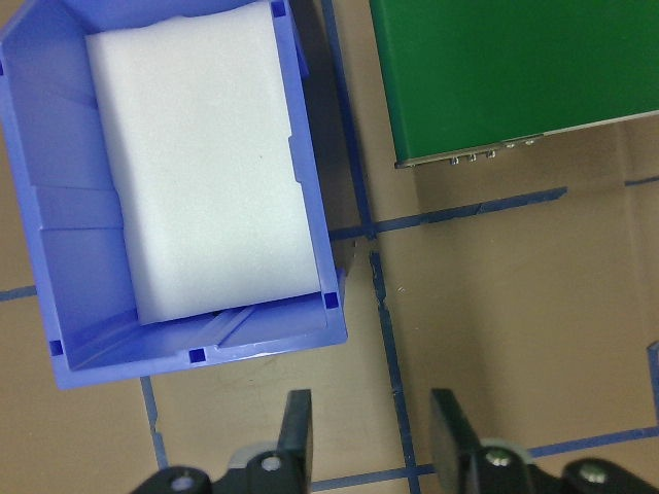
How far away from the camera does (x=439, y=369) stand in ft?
1.481

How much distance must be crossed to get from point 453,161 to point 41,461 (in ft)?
1.635

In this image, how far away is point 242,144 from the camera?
411mm

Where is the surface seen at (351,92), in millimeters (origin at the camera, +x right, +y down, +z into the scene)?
(16, -142, 435)

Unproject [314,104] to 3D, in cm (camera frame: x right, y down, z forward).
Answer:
(-1.7, -13.2, 43.8)

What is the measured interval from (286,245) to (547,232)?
0.778 feet

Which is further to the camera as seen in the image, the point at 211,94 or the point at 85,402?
the point at 85,402

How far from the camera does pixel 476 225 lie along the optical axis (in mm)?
438

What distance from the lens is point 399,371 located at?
0.454 m

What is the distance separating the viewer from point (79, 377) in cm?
32.6

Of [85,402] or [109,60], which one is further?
[85,402]

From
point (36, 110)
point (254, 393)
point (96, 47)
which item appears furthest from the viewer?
point (254, 393)

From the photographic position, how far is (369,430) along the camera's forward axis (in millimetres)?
460

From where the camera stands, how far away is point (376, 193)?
0.441 m

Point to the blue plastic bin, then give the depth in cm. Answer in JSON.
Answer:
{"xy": [62, 297], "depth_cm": 33.3}

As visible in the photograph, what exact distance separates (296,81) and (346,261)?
186 millimetres

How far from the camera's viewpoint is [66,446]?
48.0 centimetres

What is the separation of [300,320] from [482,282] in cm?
18.6
